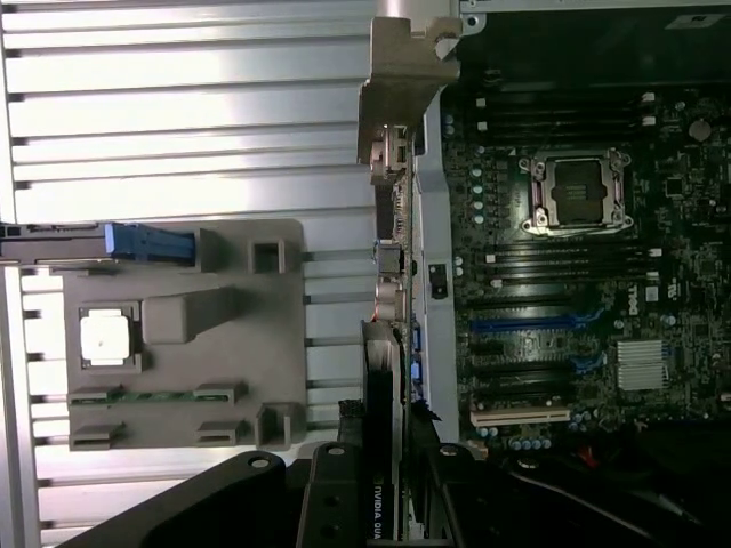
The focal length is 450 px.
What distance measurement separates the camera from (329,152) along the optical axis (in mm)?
417

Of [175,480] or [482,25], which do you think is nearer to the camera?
[482,25]

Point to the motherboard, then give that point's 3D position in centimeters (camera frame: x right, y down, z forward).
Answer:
(570, 285), at (18.6, 0.6, 40.4)

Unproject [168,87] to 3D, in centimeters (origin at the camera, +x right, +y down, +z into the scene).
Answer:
(-18.2, -17.8, 41.3)

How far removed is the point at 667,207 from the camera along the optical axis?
40.5 cm

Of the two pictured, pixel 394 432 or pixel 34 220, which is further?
pixel 34 220

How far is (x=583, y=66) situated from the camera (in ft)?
1.173

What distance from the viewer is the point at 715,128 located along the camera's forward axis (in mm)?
404

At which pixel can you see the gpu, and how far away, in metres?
(382, 389), 0.139 metres

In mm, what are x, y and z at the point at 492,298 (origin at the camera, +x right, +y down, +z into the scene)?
(115, 17, 402)

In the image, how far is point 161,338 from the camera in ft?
0.894

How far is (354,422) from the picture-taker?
0.437 feet

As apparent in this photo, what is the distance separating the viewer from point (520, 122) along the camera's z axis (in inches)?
15.63

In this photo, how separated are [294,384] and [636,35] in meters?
0.381

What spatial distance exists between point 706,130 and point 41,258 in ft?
1.733

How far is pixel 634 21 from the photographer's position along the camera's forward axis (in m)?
0.276

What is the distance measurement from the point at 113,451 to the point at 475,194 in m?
0.410

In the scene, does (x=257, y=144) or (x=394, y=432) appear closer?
(x=394, y=432)

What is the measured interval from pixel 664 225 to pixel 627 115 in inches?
4.11
